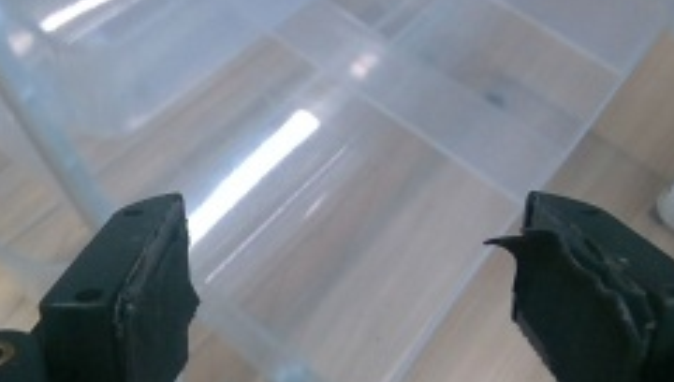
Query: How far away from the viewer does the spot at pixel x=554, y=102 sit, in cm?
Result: I'd say 41.1 centimeters.
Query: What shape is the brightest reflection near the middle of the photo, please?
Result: It is a long, narrow streak running diagonally.
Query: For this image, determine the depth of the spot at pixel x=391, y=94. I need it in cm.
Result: The camera is 39.1 centimeters from the spot at pixel x=391, y=94.
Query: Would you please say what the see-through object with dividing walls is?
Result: It looks like a clear plastic container or organiser tray with compartments.
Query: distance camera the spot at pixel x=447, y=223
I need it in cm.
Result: Estimated at 34.2 centimeters.
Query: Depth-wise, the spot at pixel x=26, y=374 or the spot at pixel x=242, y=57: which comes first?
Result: The spot at pixel x=26, y=374 sits closer.
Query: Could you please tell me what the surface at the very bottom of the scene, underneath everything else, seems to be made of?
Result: It seems to be made of light brown wood, or something with a wood-grain finish.
